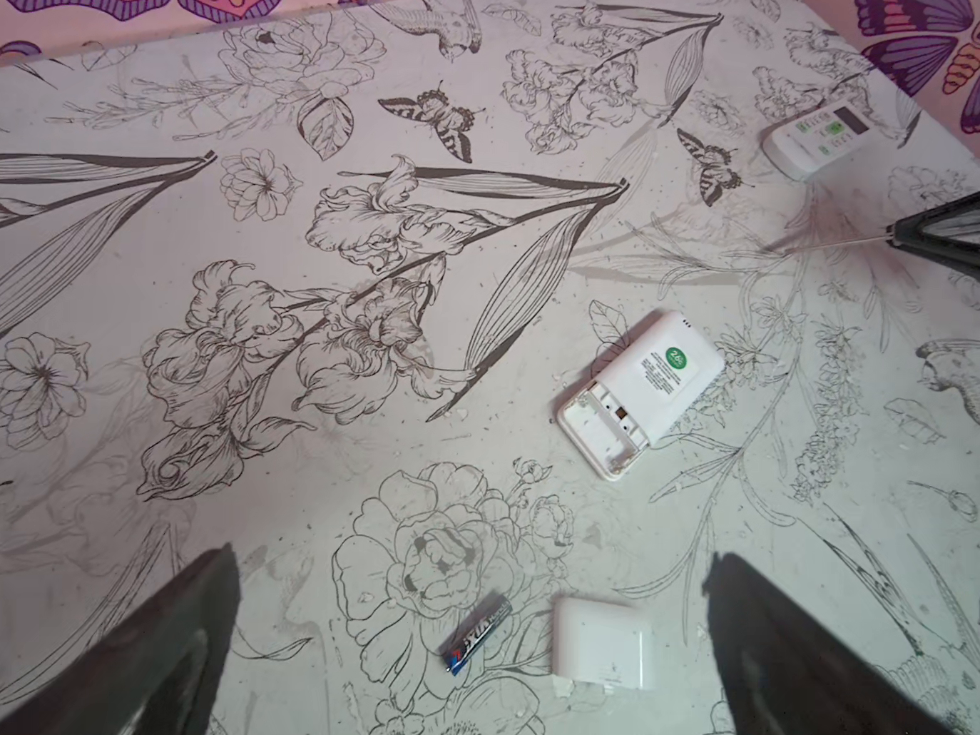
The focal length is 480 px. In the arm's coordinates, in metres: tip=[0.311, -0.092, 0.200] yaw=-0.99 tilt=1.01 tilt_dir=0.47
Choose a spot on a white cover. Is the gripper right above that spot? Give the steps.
White cover: pixel (603, 644)
Where the gripper would land: (403, 603)
Error right in the image ≈ 0.106 m
Error up in the image ≈ -0.018 m
Image right, in the arm's axes = (cos(yaw), sin(yaw)) = (cos(-0.99), sin(-0.99)) = (0.549, -0.836)
Image up, in the arm's axes = (-sin(yaw), cos(yaw)) = (0.836, 0.549)
Move = error right × image right + error up × image up = 0.106 × (0.549, -0.836) + (-0.018) × (0.836, 0.549) = (0.043, -0.098) m
New position = tip + move = (0.311, -0.092) + (0.043, -0.098) = (0.354, -0.190) m
Length of the move = √(0.043² + (-0.098)²) = 0.107 m
Lined up (within 0.02 m)? 0.107 ≥ 0.02, so no
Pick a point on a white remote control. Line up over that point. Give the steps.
White remote control: pixel (640, 392)
Where the gripper would land: (403, 603)
Error right in the image ≈ 0.149 m
Error up in the image ≈ 0.112 m
Image right, in the arm's axes = (cos(yaw), sin(yaw)) = (cos(-0.99), sin(-0.99)) = (0.549, -0.836)
Image up, in the arm's axes = (-sin(yaw), cos(yaw)) = (0.836, 0.549)
Move = error right × image right + error up × image up = 0.149 × (0.549, -0.836) + 0.112 × (0.836, 0.549) = (0.175, -0.063) m
New position = tip + move = (0.311, -0.092) + (0.175, -0.063) = (0.486, -0.155) m
Length of the move = √(0.175² + (-0.063)²) = 0.186 m
Lined up before the move (within 0.02 m)? 0.186 ≥ 0.02, so no
